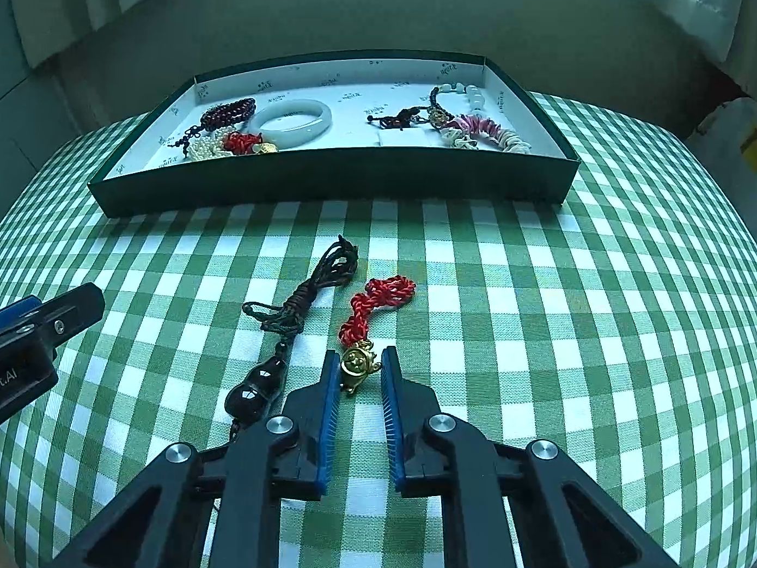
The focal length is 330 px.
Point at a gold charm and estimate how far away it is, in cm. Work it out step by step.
Position in the image: (358, 361)
Endpoints: (344, 352), (366, 376)
Size in the image = √((366 − 344)² + (376 − 352)²) = 33 px
True size ≈ 1.2 cm
Distance from the camera = focal length × true size ÷ size in the image = 330 × 1.2 ÷ 33 = 12.0 cm
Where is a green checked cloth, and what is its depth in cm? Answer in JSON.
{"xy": [618, 324], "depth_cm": 13.1}
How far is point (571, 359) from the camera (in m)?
0.123
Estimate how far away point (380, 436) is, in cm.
11.1
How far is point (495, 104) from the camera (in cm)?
27.4
